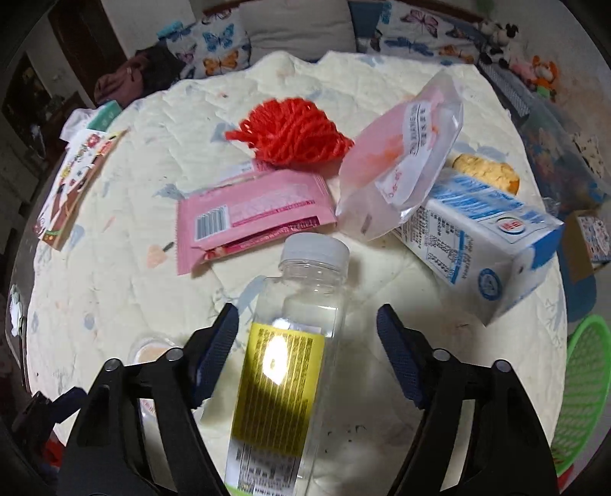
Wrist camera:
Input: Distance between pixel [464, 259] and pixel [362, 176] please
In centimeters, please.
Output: 7.8 centimeters
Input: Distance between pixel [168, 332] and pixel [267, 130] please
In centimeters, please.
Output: 16.8 centimeters
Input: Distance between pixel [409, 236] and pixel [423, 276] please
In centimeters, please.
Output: 3.7 centimeters
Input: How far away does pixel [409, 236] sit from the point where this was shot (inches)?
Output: 5.4 inches
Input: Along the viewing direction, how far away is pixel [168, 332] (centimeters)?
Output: 15.3 centimeters
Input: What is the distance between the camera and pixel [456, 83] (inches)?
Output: 3.7 inches
